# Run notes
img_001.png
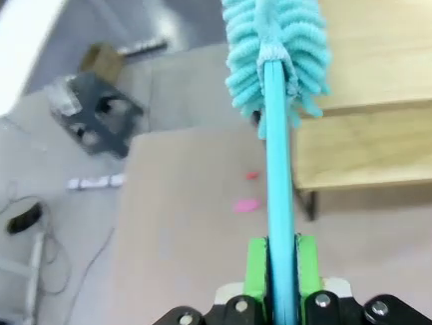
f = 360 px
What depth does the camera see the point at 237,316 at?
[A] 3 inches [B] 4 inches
[B] 4 inches
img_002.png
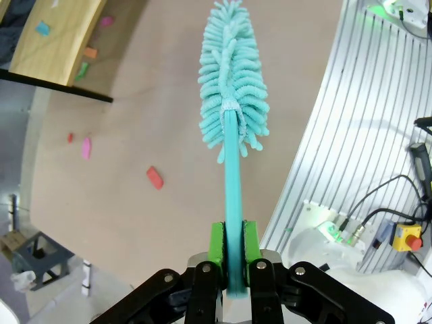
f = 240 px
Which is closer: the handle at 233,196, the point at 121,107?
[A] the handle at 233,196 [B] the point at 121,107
[A] the handle at 233,196
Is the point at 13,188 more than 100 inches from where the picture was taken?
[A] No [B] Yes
[A] No
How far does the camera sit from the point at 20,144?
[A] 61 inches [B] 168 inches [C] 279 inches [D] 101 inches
[A] 61 inches
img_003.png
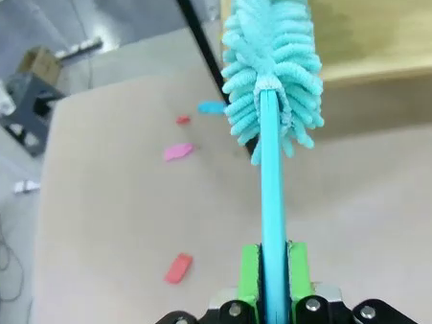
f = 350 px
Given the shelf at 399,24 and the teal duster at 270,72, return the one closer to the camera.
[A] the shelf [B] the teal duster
[B] the teal duster
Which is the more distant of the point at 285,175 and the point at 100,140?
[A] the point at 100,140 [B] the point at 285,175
[A] the point at 100,140
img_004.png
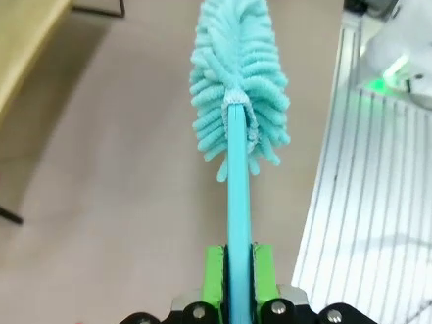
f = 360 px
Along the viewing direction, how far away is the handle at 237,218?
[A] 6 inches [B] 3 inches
[A] 6 inches
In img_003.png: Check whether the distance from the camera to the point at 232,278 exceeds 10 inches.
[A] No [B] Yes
[B] Yes
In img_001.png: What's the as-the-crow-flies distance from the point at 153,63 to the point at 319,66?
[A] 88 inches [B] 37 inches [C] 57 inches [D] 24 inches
[A] 88 inches
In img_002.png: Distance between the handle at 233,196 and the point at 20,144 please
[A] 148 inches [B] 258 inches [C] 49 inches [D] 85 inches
[D] 85 inches
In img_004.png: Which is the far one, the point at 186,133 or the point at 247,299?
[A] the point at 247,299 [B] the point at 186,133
[B] the point at 186,133
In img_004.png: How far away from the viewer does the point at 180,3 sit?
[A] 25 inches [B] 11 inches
[A] 25 inches
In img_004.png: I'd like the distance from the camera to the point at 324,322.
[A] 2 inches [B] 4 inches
[B] 4 inches
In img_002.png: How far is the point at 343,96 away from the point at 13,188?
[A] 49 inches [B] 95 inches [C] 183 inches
[B] 95 inches
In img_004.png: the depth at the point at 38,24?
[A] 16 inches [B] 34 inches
[A] 16 inches
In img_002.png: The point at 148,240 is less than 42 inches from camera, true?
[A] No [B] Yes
[B] Yes
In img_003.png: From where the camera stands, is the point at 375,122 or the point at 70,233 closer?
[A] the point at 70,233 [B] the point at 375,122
[B] the point at 375,122
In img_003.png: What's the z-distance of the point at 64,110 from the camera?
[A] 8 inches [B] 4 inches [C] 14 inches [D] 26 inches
[D] 26 inches
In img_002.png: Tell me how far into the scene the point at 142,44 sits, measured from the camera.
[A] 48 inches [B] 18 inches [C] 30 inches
[B] 18 inches
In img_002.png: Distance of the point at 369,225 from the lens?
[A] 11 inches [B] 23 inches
[B] 23 inches
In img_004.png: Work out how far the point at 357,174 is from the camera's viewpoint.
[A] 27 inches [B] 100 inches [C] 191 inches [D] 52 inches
[A] 27 inches
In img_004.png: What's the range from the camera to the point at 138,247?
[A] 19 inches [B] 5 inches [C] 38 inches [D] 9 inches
[A] 19 inches
